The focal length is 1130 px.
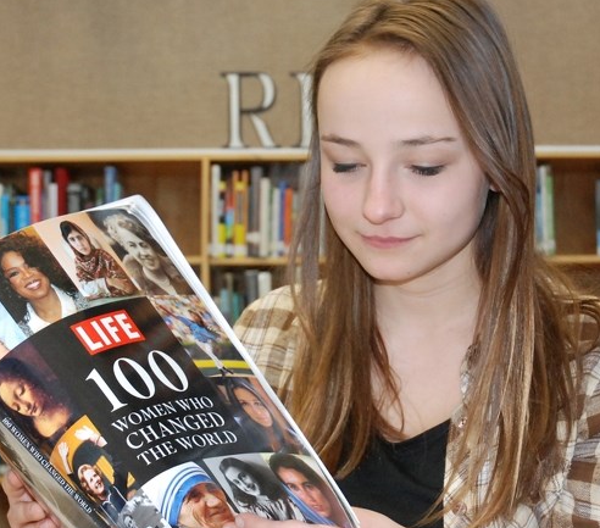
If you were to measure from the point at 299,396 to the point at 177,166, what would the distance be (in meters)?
2.86

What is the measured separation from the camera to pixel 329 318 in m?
1.51

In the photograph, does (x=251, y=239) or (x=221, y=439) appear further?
(x=251, y=239)

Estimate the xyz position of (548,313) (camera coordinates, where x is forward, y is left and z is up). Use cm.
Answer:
(142, -31, -6)

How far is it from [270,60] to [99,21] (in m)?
0.63

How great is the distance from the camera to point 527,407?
130 centimetres

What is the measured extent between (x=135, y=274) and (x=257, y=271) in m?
3.28

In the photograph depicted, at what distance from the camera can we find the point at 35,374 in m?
0.76

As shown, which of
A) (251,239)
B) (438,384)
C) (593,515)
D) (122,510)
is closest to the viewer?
(122,510)

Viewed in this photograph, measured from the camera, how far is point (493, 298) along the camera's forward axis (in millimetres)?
1396

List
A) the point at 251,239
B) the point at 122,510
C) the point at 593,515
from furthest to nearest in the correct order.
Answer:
1. the point at 251,239
2. the point at 593,515
3. the point at 122,510

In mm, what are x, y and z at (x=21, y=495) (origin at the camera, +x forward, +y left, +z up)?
(1074, 268, -223)

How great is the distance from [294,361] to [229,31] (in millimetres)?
2728

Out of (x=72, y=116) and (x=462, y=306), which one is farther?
(x=72, y=116)

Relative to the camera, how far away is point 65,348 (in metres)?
0.77

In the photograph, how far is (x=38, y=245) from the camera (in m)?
0.78

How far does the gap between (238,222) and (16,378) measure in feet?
10.8

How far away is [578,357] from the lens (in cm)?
137

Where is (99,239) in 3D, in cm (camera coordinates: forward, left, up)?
(80, 14, 2)

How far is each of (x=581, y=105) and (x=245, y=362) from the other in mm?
3462

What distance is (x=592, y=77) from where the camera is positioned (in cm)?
408

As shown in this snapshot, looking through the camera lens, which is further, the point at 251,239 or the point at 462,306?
the point at 251,239

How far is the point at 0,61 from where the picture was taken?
13.4ft
